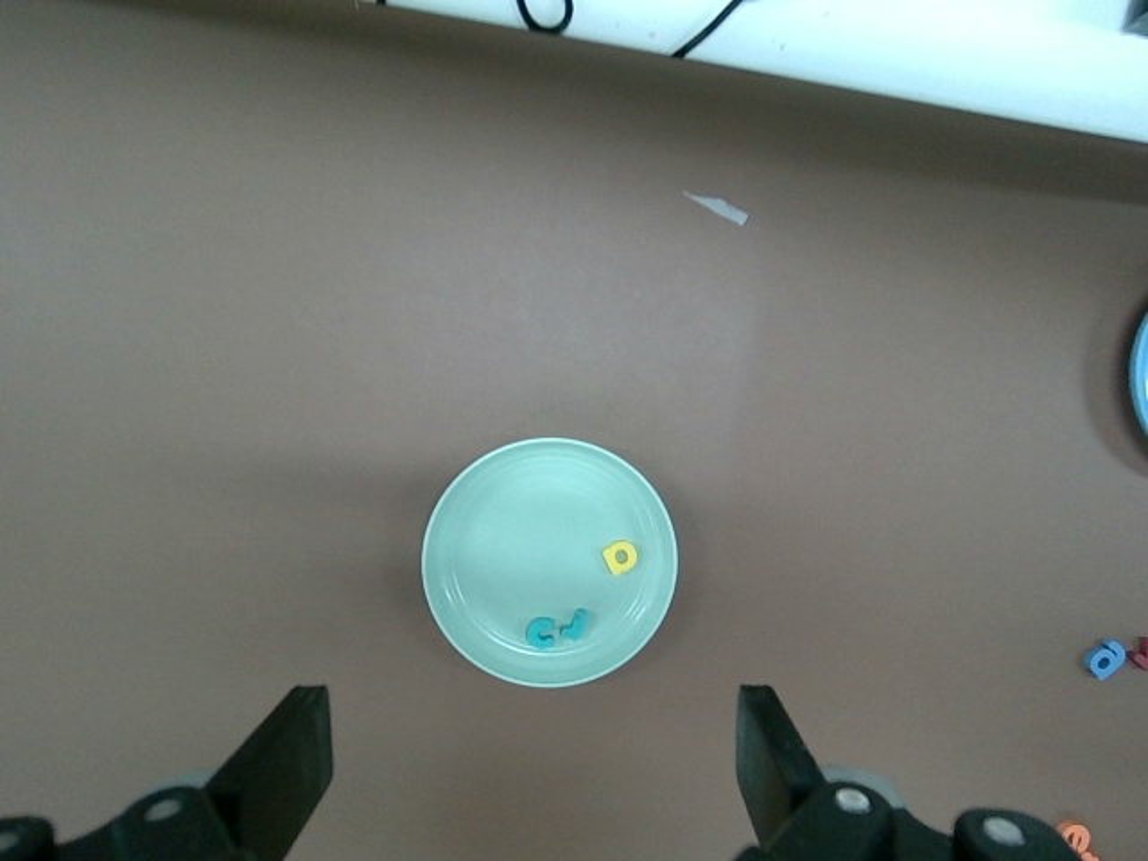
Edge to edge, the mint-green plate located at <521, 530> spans 19.9 centimeters.
